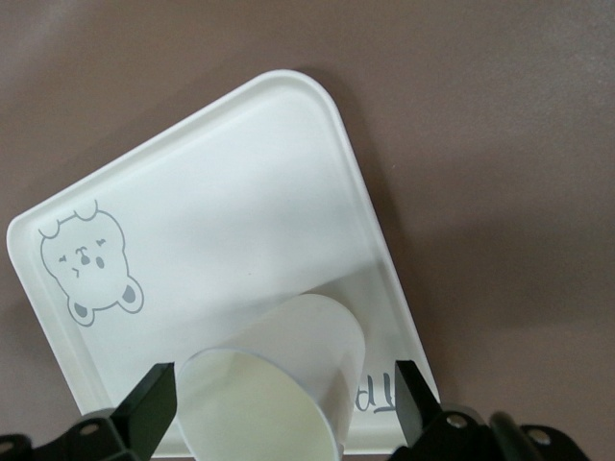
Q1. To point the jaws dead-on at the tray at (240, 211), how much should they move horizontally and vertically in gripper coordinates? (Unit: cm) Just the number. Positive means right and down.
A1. -3.1, -6.4

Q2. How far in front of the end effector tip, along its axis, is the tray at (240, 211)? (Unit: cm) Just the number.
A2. 7.5

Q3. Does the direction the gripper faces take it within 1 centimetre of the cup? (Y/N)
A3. N.

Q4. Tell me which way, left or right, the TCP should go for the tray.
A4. left

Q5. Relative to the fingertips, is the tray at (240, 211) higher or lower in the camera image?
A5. Higher.

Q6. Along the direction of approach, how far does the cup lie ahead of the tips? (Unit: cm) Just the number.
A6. 2.0

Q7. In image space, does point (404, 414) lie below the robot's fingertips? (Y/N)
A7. Y.

